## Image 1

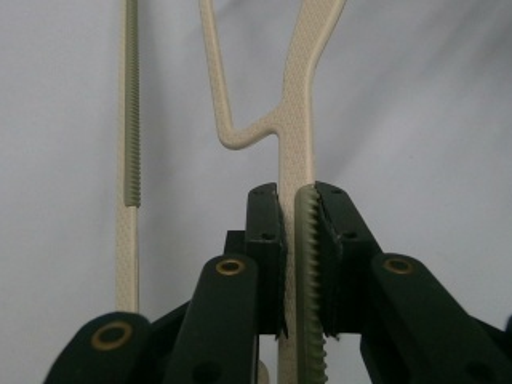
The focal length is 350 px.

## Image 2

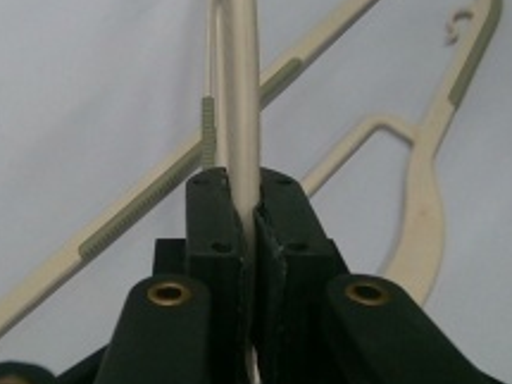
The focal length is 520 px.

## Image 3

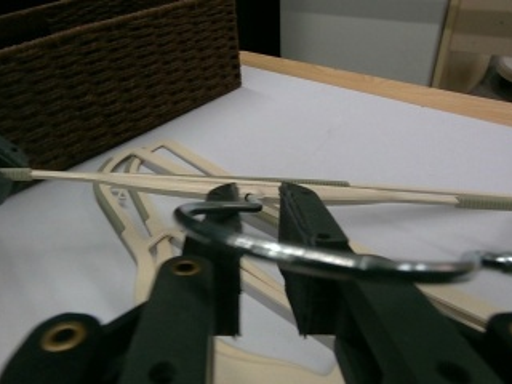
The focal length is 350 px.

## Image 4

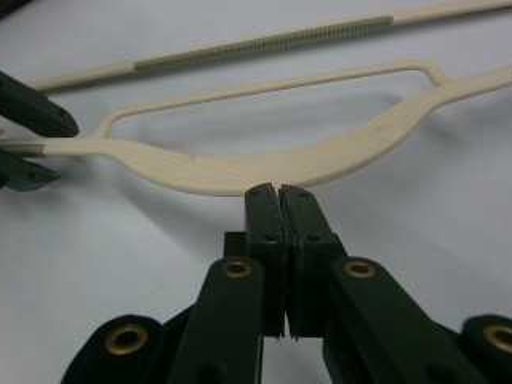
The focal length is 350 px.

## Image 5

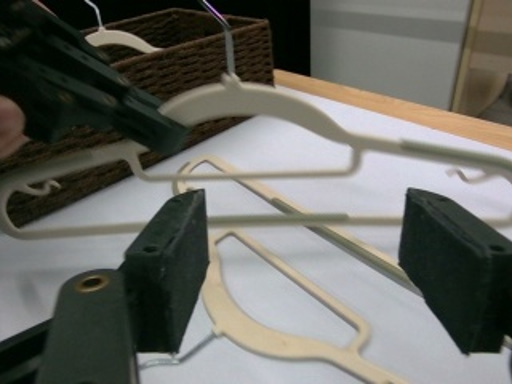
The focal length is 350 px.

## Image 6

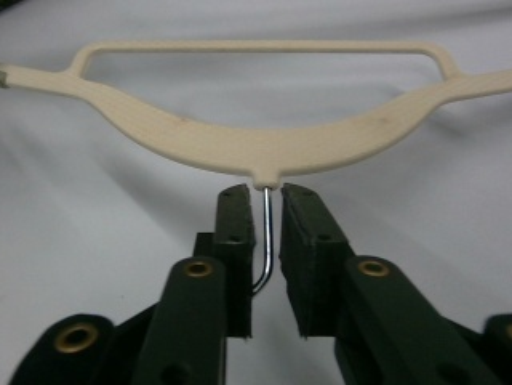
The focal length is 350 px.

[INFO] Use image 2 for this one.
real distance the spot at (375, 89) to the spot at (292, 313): 8.5 inches
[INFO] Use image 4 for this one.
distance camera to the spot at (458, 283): 5.0 inches
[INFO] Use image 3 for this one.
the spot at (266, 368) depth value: 7.0 inches
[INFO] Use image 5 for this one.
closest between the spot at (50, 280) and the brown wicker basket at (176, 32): The spot at (50, 280)
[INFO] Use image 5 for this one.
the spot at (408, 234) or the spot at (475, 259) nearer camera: The spot at (475, 259)
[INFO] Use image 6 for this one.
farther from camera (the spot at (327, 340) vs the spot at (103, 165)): The spot at (103, 165)
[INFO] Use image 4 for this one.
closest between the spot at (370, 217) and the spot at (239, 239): The spot at (239, 239)
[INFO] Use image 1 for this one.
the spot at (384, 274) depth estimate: 2.6 inches
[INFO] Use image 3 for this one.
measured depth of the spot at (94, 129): 13.8 inches
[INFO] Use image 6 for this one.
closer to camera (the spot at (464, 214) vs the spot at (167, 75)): The spot at (464, 214)
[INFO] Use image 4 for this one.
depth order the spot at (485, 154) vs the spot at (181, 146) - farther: The spot at (181, 146)
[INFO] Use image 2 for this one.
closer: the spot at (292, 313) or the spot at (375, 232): The spot at (292, 313)
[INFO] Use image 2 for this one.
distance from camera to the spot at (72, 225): 9.2 inches
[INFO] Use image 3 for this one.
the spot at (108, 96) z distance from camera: 13.7 inches
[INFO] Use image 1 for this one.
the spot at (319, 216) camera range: 3.4 inches
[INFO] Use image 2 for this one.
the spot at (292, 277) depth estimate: 2.9 inches
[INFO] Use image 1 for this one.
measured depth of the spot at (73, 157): 7.3 inches
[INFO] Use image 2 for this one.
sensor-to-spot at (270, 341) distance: 3.1 inches
